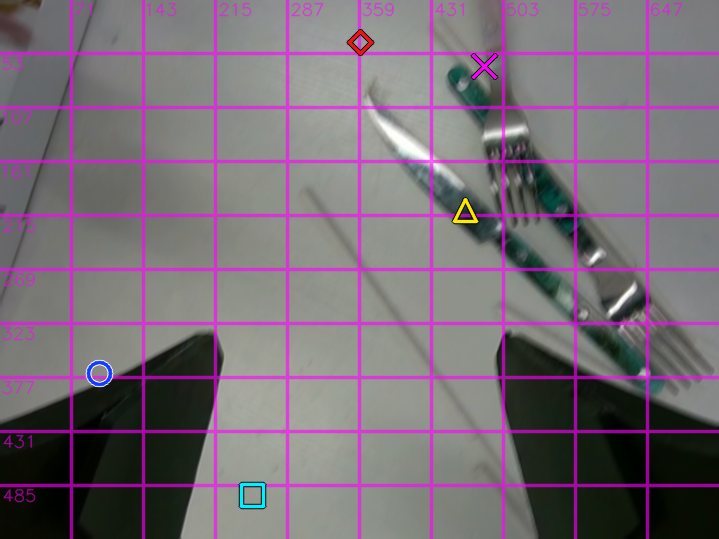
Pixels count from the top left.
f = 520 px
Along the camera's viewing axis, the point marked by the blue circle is 0.36 m out.
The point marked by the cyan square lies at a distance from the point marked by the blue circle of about 0.14 m.
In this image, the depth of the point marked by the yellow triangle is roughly 0.30 m.
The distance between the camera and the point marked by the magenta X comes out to 0.30 m.
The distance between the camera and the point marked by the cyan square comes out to 0.34 m.
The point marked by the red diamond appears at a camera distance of 0.32 m.
